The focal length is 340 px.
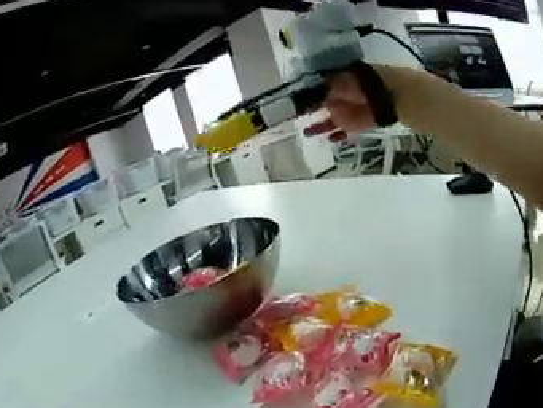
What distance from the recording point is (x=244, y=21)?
417.2cm

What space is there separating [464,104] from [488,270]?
0.187m

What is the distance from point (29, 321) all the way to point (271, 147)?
11.401 ft

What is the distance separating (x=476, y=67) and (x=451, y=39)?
0.113m

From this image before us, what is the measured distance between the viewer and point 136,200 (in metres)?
2.484

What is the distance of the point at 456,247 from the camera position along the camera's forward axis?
0.390 m

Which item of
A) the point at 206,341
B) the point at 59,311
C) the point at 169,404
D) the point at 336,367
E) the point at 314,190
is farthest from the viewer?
the point at 314,190

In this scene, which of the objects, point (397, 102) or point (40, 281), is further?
point (40, 281)

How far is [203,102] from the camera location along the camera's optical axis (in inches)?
233.11

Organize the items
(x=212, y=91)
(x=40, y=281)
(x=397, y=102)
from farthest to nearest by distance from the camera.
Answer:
(x=212, y=91)
(x=40, y=281)
(x=397, y=102)

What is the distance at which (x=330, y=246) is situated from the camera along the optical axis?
0.501 m

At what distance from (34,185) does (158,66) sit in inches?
163.87

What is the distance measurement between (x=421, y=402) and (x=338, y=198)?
581 millimetres

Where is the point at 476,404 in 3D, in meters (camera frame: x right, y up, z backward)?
(0.145, -0.132, -0.171)

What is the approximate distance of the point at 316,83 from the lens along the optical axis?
305 mm

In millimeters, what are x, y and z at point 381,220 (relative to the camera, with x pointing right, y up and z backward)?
(184, -24, -543)

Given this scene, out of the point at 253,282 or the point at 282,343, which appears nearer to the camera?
the point at 282,343

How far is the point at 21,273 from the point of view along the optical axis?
1.819 meters

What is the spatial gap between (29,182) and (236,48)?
18.785 ft

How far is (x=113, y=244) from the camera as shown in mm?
1008

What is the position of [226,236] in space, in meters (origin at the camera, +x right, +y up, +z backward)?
(-0.060, -0.043, -0.445)

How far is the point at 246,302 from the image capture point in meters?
0.314

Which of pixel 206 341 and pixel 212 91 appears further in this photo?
pixel 212 91
